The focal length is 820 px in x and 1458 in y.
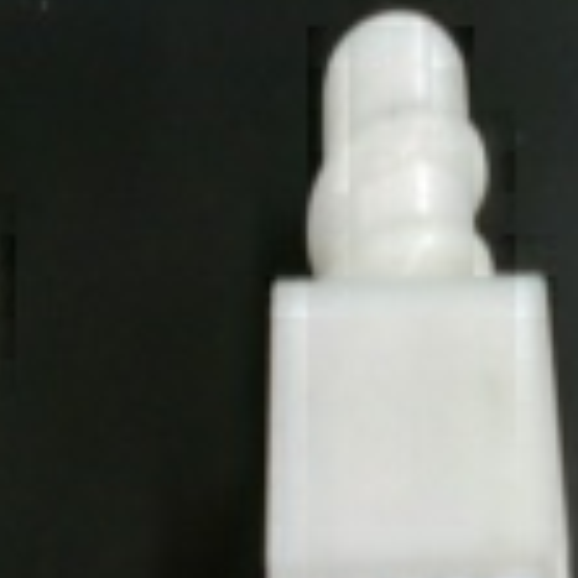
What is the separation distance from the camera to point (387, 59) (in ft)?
0.352

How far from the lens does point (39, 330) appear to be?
4.92 inches

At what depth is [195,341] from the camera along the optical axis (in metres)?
0.123

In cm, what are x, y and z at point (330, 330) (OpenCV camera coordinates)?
(0.4, 0.2, 8.8)

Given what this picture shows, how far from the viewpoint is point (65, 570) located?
0.115m

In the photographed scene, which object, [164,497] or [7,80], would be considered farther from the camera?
[7,80]

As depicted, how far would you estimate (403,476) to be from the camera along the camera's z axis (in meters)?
0.082

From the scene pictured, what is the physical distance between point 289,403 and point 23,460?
0.050 m

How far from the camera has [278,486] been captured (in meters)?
0.083

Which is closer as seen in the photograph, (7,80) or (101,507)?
(101,507)

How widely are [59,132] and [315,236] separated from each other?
49mm

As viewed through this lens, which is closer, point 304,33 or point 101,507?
point 101,507

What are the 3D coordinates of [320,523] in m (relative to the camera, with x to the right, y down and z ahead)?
(0.003, 0.013, 0.081)

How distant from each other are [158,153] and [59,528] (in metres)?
0.036

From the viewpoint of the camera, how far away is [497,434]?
8.2 cm

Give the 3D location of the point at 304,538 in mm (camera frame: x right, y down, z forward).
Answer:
(2, 14, 81)

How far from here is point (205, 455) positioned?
0.386ft

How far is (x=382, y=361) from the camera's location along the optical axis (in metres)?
0.086

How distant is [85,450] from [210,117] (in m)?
0.035
